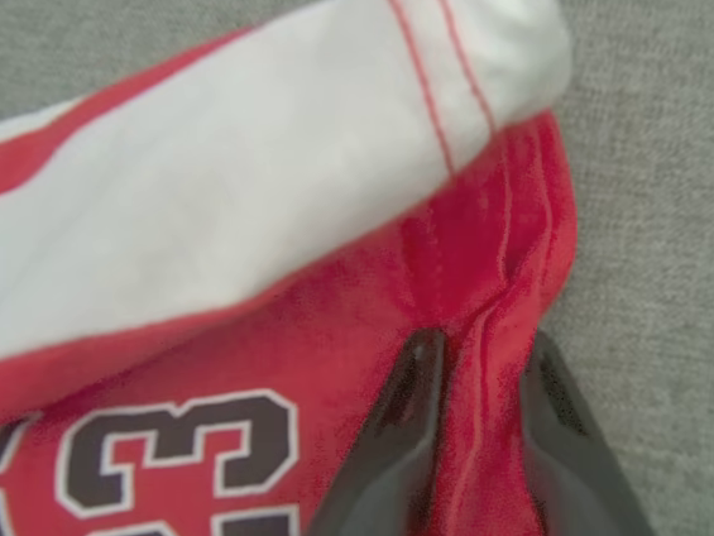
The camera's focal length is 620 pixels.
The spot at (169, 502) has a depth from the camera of 0.088 m.
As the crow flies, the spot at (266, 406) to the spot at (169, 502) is 0.018 m.
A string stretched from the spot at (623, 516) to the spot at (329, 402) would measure 0.044 m.
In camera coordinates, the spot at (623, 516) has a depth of 0.061 m.
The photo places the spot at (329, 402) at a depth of 0.090 m.
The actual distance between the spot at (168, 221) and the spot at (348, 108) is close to 0.027 m.
